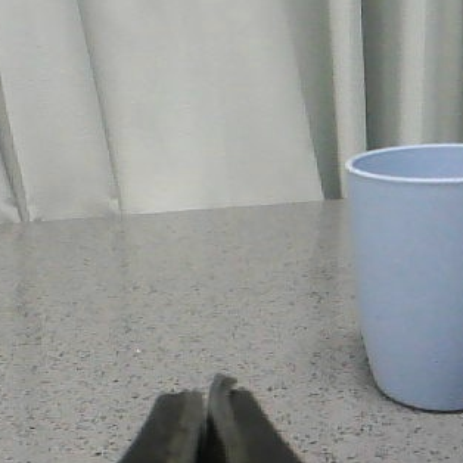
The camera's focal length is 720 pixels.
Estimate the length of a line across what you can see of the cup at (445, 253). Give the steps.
Real size ≈ 12.1 cm
Opposite edges: (445, 145), (445, 410)
Size in the image = 410 - 145 = 265 px
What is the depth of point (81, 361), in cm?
38.9
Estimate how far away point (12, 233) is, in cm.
65.5
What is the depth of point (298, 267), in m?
0.510
